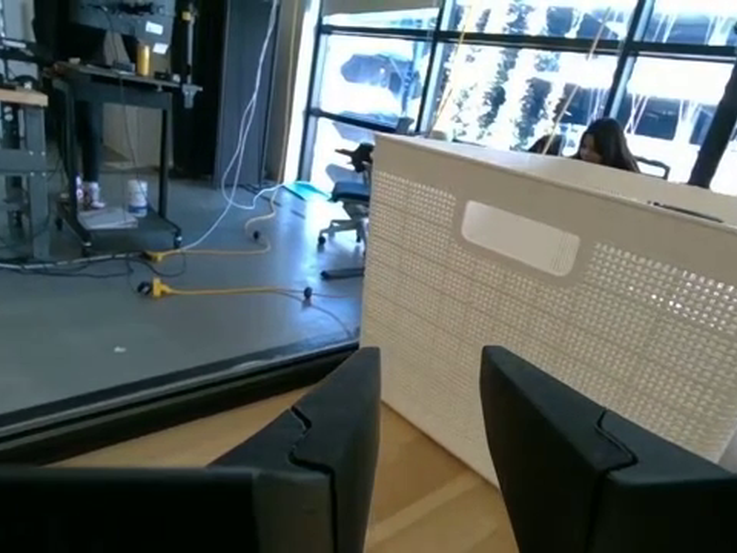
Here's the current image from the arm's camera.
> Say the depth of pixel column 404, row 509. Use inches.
Approx. 12.2 inches.
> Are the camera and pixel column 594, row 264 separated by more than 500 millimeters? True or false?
False.
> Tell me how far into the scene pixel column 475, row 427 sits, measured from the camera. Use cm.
Approx. 34.1 centimeters.
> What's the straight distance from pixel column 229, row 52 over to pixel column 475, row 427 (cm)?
Approx. 453.7 centimeters.
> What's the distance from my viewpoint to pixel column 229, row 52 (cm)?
Approx. 422.0 centimeters.
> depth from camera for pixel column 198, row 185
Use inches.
Approx. 186.6 inches.
